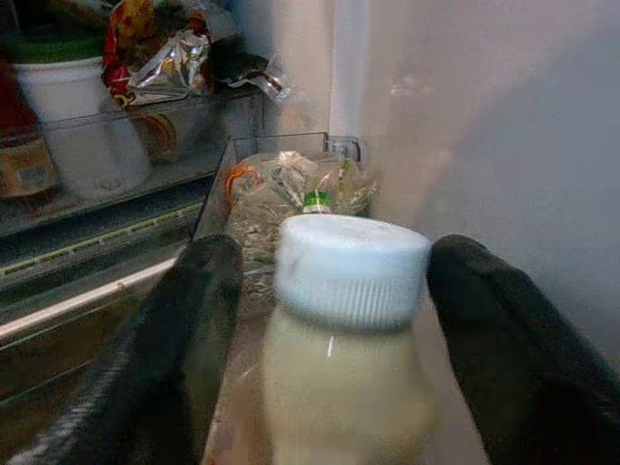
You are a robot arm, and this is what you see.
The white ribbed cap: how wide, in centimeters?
Roughly 3.4 cm
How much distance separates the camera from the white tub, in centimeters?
Roughly 40.5 cm
